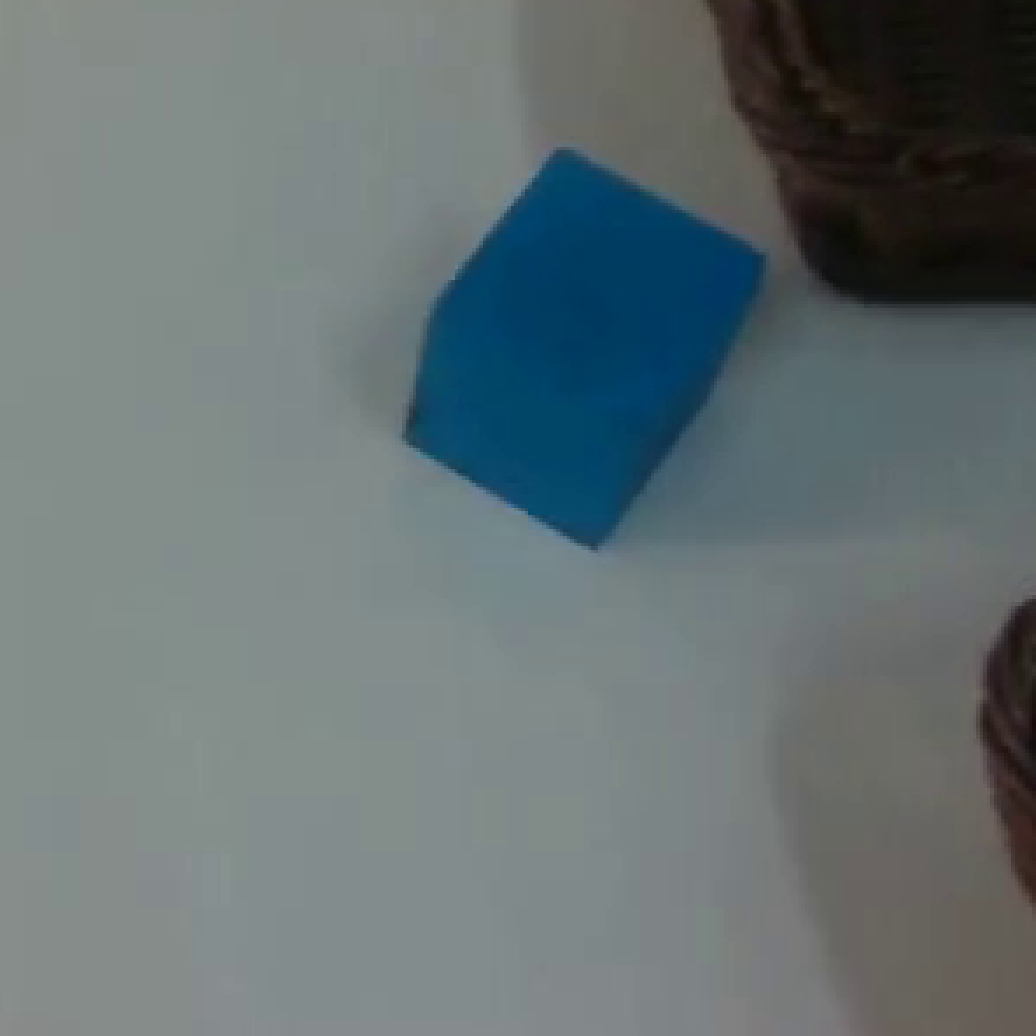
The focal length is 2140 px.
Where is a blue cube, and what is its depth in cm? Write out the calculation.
Pixel: (579, 344)
Opposite edges: (491, 492), (658, 200)
Size in the image = sqrt((658 - 491)^2 + (492 - 200)^2) = 336 px
True size ≈ 6.7 cm
Distance = focal length * true size / size in the image = 2140 * 6.7 / 336 = 42.7 cm
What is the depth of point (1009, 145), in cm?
41.0
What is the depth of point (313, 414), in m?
0.47
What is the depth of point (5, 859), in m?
0.42
